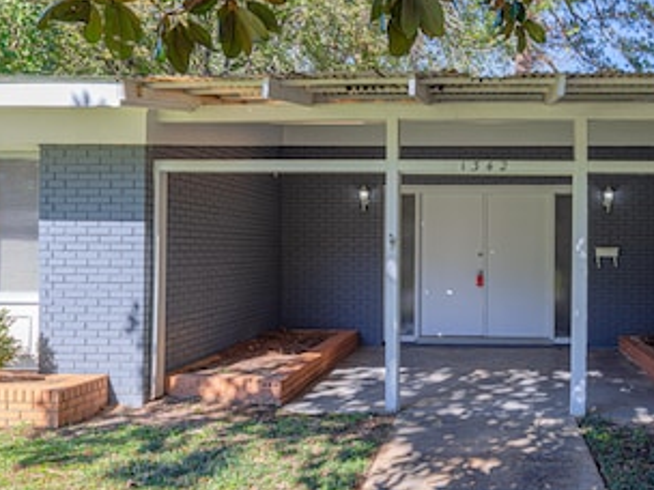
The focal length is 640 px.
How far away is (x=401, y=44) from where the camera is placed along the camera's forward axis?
2002 millimetres

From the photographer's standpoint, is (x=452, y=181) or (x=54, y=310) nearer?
(x=54, y=310)

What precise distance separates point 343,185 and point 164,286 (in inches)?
134

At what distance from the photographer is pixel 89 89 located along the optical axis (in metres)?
5.78

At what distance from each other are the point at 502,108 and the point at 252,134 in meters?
3.57

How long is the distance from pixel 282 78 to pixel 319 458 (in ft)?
9.43

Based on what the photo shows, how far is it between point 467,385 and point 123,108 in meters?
4.19

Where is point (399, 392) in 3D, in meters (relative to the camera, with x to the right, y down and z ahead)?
(0.68, 1.35, 5.87)

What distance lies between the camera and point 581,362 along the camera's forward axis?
5.25 m

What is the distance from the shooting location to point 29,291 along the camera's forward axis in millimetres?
6889

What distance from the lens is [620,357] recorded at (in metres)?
7.52

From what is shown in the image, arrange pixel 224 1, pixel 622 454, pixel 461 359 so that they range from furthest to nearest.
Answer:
pixel 461 359 > pixel 622 454 > pixel 224 1

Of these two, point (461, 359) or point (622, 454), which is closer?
point (622, 454)

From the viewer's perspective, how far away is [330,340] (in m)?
8.15

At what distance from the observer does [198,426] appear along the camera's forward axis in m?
5.60

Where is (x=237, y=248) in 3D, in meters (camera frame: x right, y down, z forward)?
(-0.99, 0.03, 7.99)

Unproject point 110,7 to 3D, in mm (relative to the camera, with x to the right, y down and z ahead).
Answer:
(-649, -744, 2165)

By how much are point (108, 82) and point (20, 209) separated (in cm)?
195

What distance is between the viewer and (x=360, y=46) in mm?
11295

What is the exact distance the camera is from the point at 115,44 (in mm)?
2241

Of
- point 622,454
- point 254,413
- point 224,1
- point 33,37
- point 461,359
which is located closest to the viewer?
point 224,1

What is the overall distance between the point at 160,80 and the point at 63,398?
274cm
